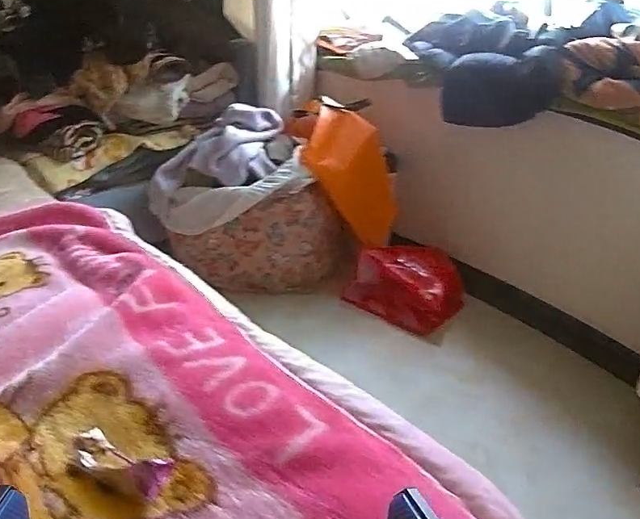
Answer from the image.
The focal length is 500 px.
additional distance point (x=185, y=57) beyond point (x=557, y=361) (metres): 0.37
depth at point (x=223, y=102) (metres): 1.77
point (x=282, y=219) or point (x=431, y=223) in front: point (x=282, y=219)
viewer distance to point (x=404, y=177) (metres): 1.67
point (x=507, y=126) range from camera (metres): 1.34
